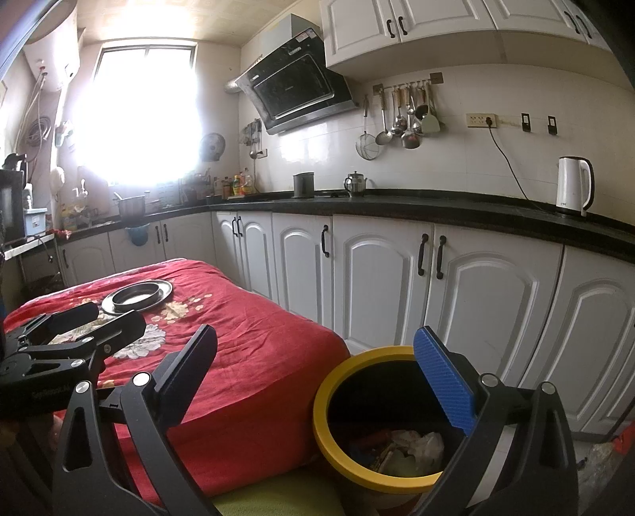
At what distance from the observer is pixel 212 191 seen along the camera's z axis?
2.171 metres

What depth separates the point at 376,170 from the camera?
1339 mm

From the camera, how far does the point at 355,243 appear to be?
2.843ft

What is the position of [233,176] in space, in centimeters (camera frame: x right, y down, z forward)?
(-85.4, -87.4, 230.4)

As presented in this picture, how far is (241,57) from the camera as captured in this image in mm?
2052

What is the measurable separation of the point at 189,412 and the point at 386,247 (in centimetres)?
71.6

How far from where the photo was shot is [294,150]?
1782 mm

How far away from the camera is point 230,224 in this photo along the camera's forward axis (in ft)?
5.118

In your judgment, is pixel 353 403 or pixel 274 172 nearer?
pixel 353 403

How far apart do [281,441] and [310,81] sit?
5.587 ft

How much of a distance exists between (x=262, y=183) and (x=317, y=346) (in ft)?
6.829

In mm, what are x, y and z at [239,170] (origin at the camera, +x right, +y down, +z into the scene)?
(-799, -944, 2350)

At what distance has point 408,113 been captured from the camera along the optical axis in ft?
3.450

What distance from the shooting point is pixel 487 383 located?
0.205ft

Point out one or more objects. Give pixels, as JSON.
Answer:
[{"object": "window", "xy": [145, 115]}]

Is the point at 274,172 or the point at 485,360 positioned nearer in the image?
the point at 485,360

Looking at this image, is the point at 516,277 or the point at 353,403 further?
the point at 516,277

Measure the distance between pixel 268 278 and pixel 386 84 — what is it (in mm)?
1342
